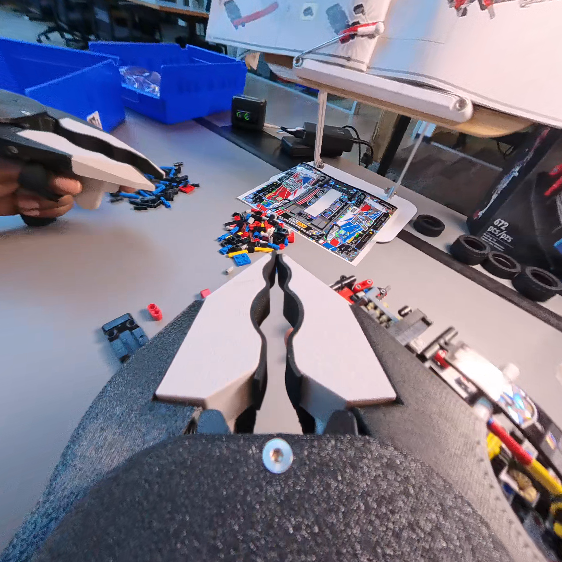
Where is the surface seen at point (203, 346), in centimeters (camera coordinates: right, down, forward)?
(-2.4, 2.0, 7.8)

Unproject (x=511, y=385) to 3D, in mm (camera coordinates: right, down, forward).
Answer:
(139, 63, 155)

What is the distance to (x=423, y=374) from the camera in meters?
0.070

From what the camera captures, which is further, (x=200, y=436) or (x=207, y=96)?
(x=207, y=96)

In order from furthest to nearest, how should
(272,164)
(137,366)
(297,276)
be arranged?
1. (272,164)
2. (297,276)
3. (137,366)

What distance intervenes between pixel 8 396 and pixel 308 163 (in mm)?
515

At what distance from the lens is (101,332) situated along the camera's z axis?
211 millimetres

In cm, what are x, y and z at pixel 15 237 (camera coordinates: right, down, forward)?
(-28.3, -4.6, 26.8)

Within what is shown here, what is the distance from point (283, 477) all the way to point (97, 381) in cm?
19.7

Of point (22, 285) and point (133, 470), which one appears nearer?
point (133, 470)

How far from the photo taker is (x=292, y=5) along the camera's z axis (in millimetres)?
297

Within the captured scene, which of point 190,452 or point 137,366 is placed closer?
point 190,452

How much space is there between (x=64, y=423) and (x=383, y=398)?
0.206 m

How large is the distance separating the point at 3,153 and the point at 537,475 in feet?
1.410

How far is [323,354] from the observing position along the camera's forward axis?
7.6cm

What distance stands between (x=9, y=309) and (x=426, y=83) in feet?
1.455

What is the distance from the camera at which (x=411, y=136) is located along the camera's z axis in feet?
10.432

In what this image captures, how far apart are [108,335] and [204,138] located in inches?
18.58

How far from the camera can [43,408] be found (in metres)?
0.169

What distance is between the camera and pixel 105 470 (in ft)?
0.166

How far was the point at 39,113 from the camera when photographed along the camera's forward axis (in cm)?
22.8

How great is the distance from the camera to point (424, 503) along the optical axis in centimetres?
4.4

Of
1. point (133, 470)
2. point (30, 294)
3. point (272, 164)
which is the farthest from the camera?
point (272, 164)
